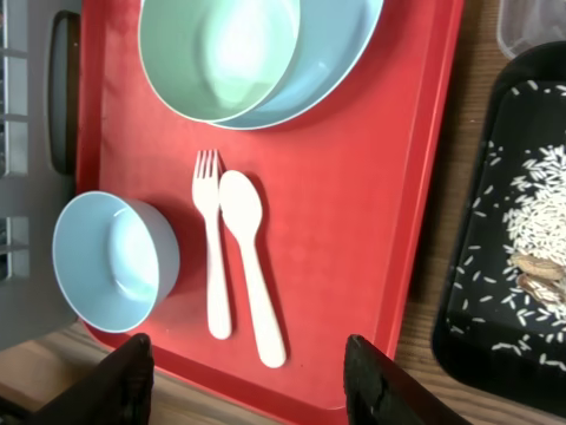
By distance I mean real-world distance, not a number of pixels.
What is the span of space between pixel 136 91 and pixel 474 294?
307 millimetres

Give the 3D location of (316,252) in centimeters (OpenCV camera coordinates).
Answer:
(2.4, 2.9, 28.8)

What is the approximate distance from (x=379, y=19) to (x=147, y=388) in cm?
23.3

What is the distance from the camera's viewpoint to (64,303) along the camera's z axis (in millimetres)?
373

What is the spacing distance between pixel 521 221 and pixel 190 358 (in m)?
0.279

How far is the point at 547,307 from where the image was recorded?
0.243m

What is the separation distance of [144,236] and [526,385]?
0.301 metres

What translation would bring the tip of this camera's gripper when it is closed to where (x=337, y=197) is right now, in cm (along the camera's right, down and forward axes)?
(4.7, -4.5, 18.4)

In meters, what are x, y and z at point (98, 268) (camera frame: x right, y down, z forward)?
(-0.177, 0.054, 0.350)

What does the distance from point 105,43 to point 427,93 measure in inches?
10.90

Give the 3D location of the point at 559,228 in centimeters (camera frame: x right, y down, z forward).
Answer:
(15.9, 0.9, 23.5)

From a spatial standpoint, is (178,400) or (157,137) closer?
(157,137)

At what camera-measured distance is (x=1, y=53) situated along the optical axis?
0.931 ft

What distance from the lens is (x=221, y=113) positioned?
0.277 m

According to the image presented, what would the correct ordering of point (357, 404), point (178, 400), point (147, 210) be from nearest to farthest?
point (357, 404) → point (147, 210) → point (178, 400)

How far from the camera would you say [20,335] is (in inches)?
13.20

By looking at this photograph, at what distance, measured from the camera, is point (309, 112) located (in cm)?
27.7

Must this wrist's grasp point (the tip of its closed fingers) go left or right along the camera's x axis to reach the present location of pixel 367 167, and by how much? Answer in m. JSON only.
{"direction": "right", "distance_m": 0.066}

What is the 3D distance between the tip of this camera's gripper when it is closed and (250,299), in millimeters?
211

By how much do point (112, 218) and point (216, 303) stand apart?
13.1cm

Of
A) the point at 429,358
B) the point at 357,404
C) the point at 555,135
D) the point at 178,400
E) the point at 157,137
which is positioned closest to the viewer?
the point at 357,404

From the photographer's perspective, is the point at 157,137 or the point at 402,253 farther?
the point at 157,137

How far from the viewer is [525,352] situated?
9.87 inches

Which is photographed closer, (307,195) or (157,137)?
(307,195)

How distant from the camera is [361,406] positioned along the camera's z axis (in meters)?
0.083

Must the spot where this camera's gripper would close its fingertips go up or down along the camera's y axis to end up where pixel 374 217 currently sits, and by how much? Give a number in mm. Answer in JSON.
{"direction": "up", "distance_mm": 31}

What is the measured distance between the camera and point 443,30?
0.236 meters
